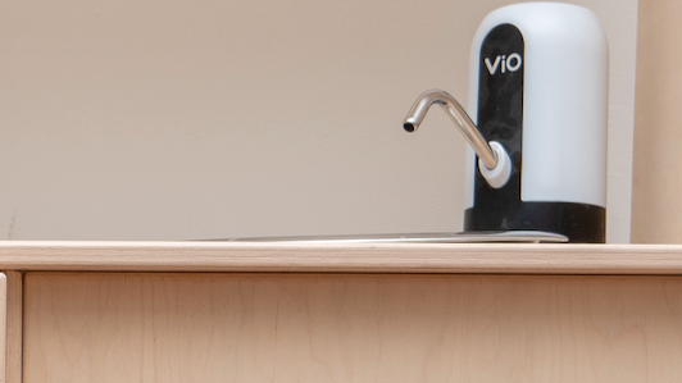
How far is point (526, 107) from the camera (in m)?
1.78
